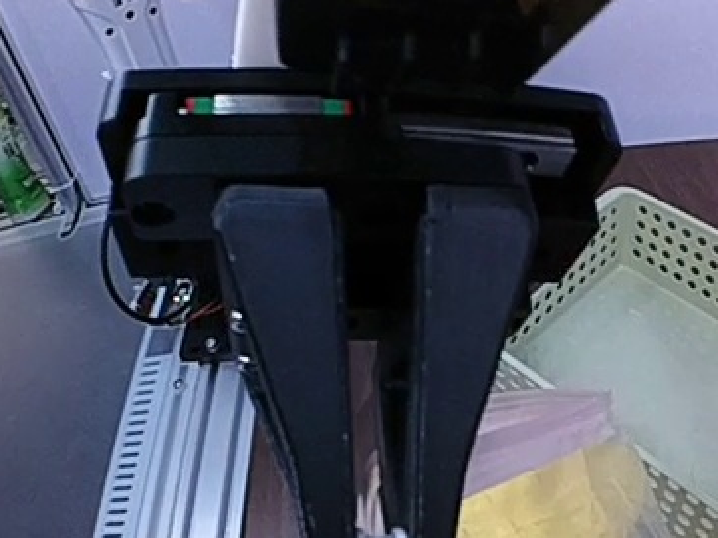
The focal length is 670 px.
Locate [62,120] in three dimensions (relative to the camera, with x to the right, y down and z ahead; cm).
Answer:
(-36.6, -19.1, 77.1)

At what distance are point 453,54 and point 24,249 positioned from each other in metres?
0.858

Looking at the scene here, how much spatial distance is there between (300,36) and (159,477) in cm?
49.8

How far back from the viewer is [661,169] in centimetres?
67.4

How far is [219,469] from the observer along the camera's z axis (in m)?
0.506

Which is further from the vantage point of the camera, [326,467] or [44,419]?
[44,419]

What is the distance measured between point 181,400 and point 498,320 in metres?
0.503

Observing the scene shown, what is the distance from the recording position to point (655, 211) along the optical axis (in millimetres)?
517

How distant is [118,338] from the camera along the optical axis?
0.644 meters

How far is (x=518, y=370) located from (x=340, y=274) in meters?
0.341

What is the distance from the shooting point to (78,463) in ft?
1.760

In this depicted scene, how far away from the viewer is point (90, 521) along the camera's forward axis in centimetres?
49.1

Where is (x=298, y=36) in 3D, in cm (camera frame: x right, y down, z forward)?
(-0.7, -2.9, 7.9)

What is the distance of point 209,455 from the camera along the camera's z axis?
1.699 feet

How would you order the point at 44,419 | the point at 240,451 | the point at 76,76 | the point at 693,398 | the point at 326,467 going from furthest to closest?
the point at 76,76, the point at 44,419, the point at 240,451, the point at 693,398, the point at 326,467

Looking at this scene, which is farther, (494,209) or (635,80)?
(635,80)

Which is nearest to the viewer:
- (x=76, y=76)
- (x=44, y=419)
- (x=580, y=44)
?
(x=44, y=419)

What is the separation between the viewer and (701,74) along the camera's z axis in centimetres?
69.7

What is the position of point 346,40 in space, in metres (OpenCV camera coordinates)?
(-0.002, -0.028, 0.080)

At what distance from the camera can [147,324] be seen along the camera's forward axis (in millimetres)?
651

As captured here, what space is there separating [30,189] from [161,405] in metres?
0.450

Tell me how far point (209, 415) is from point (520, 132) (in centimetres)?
47.7

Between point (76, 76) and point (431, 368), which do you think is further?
point (76, 76)
